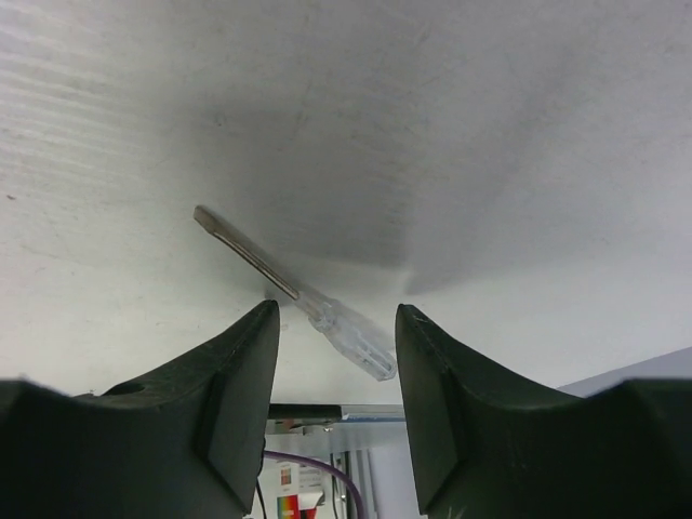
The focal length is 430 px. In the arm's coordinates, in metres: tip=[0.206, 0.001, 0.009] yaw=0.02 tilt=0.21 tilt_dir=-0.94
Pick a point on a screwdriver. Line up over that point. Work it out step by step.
Screwdriver: pixel (363, 348)
Going straight down, the gripper lands at: (334, 300)
Offset right in the image ≈ 0.011 m
Offset up in the image ≈ -0.038 m
Image right, in the arm's axes = (cos(yaw), sin(yaw)) = (cos(0.02), sin(0.02)) = (1.000, 0.020)
Image up, in the arm's axes = (-sin(yaw), cos(yaw)) = (-0.020, 1.000)
Move = offset right × image right + offset up × image up = 0.011 × (1.000, 0.020) + (-0.038) × (-0.020, 1.000) = (0.012, -0.038) m
Target = tip + move = (0.206, 0.001) + (0.012, -0.038) = (0.218, -0.037) m
Distance to move = √(0.012² + (-0.038)²) = 0.040 m
Lined up to begin with (within 0.02 m)? 0.040 ≥ 0.02, so no
